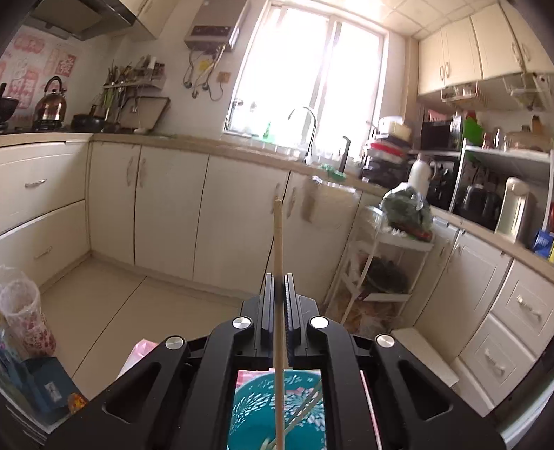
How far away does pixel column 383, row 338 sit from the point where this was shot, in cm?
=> 6.5
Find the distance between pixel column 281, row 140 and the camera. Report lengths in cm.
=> 143.2
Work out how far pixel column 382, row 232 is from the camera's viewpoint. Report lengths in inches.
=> 30.0
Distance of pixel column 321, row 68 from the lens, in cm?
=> 131.0
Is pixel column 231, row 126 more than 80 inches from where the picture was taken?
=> No
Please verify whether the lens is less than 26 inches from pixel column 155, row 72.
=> No
